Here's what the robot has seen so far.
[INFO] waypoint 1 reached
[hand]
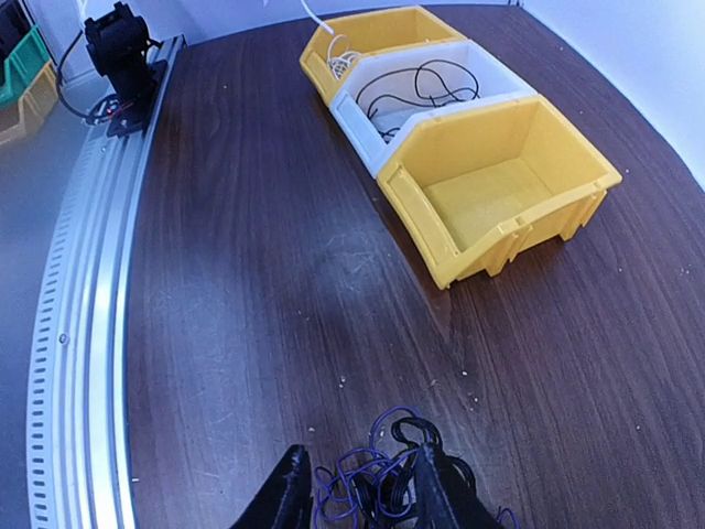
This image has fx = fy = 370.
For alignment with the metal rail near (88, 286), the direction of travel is left.
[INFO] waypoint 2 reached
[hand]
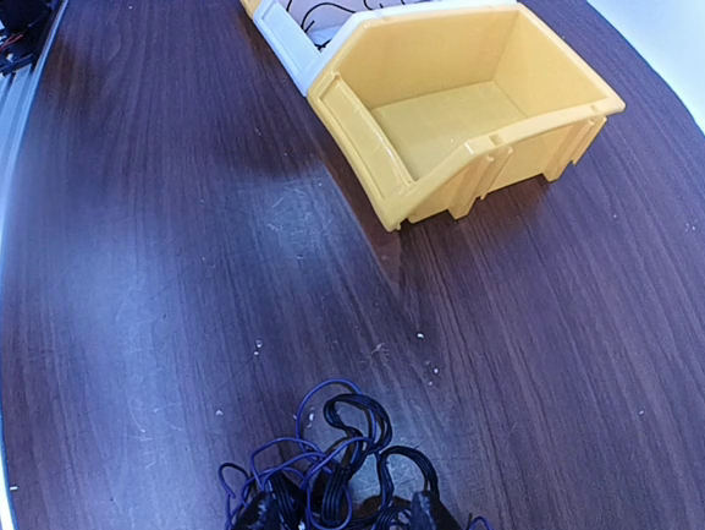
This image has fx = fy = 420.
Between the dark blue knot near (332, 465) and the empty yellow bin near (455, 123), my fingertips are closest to the dark blue knot.
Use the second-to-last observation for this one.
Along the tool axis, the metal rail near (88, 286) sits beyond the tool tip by 21 cm.
